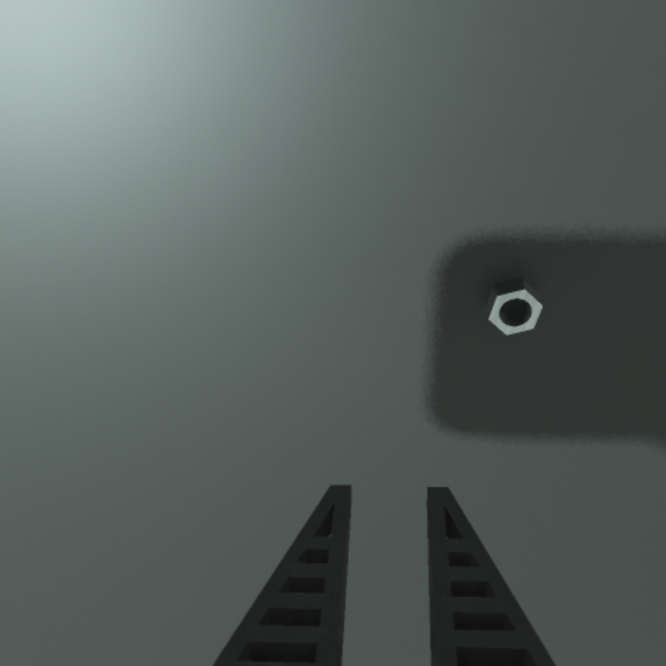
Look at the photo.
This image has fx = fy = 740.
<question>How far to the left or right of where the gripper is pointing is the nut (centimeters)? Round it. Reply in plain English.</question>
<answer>The off-center distance of the nut from the gripper centerline is 3 cm to the right.</answer>
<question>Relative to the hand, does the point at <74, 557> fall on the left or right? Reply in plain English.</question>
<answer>The lateral correction needed for the point at <74, 557> is to the left.</answer>
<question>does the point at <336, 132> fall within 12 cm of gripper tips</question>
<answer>yes</answer>
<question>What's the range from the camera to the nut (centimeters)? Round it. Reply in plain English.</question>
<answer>Looking through the camera, the nut is about 20 cm away.</answer>
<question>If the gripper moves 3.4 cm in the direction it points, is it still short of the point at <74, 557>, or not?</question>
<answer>yes</answer>
